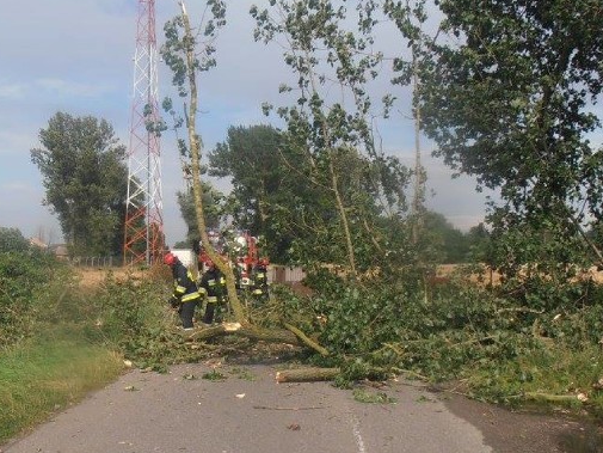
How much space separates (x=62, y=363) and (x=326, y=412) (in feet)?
12.9

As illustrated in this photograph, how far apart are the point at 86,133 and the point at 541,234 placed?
40.9 metres

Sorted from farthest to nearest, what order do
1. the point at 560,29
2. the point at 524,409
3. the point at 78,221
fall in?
the point at 78,221, the point at 560,29, the point at 524,409

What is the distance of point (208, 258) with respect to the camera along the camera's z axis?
12.7 metres

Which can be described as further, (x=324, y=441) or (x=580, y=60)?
(x=580, y=60)

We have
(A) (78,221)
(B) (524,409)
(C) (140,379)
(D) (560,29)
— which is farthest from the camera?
(A) (78,221)

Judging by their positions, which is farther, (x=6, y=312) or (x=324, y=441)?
(x=6, y=312)

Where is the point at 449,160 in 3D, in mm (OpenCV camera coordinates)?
(2595, -1143, 13332)

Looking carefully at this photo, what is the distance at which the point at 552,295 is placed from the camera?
1037 cm

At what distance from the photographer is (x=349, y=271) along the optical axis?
11325mm

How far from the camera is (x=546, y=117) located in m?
11.2

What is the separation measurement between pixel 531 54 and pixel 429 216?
9.52 feet

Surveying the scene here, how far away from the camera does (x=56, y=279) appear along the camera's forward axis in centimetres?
1243

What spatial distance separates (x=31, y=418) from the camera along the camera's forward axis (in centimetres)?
713

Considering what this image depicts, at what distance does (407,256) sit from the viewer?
11698 mm

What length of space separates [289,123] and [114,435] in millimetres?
6460

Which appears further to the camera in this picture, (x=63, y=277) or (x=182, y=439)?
(x=63, y=277)

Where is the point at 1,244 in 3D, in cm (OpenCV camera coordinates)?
(-610, 35, 1438)

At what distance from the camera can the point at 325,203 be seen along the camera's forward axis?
12.0m

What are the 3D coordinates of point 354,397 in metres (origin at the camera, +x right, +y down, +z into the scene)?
(0.62, 2.01, 8.56)

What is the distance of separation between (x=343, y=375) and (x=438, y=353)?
1.28 m

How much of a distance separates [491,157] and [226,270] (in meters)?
4.76

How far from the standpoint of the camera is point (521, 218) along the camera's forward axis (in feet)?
38.0
